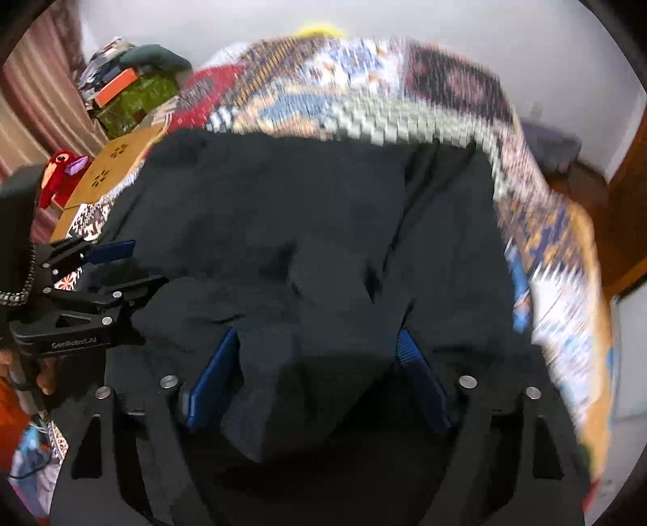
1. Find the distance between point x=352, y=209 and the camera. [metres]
The depth is 0.187 metres.
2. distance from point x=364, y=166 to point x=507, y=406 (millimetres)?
Straight line: 198 millimetres.
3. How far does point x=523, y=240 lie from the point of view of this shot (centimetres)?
I'd say 16.6 centimetres.
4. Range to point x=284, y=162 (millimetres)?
It's 215 millimetres away.
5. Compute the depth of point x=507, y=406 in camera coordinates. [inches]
That's 2.0 inches.
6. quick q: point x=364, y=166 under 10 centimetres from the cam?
no
